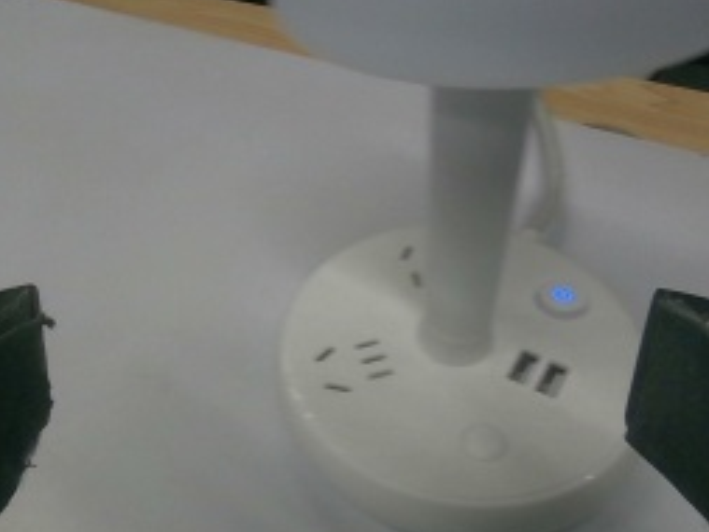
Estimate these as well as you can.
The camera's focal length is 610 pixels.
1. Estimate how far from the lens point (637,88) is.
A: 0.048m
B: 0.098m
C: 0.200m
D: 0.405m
D
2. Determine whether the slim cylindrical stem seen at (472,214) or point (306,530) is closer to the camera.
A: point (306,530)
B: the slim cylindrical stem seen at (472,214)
B
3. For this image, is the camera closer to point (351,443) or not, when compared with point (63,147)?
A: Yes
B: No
A
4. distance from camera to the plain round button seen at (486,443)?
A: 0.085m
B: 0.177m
B
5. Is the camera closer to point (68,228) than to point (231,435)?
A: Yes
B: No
B
